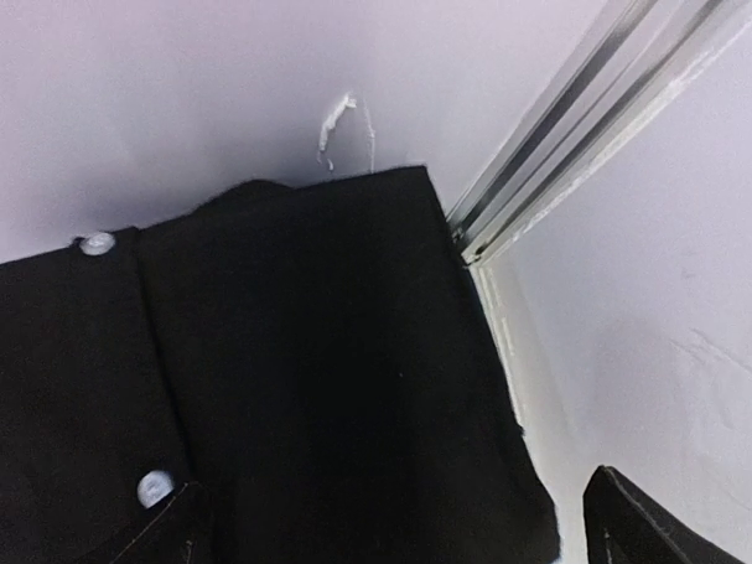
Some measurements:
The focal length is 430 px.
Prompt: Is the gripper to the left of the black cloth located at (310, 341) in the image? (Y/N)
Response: N

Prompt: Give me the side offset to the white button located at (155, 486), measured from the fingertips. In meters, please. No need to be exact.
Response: 0.07 meters to the left

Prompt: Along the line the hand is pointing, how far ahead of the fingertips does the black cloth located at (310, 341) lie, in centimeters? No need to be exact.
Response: About 6 centimeters

